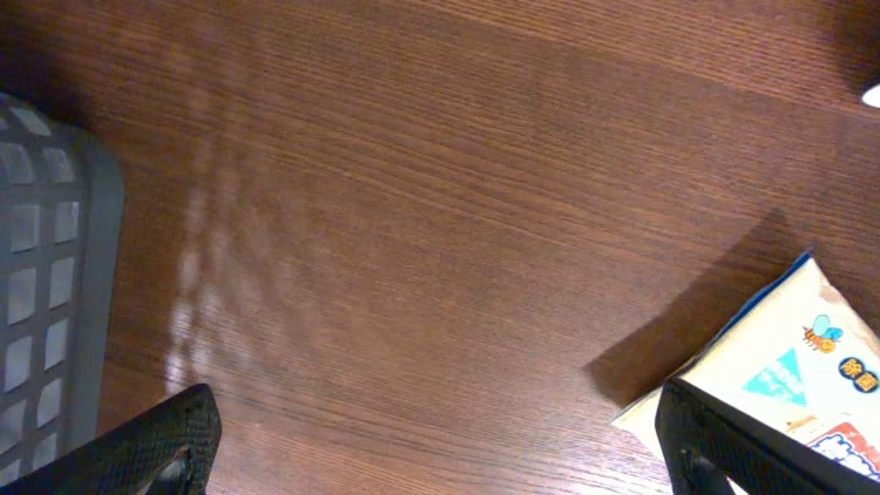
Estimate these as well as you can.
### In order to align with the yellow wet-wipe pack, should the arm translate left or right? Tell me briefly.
Should be right.

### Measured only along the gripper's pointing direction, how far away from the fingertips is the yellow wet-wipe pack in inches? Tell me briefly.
Something like 4.5 inches.

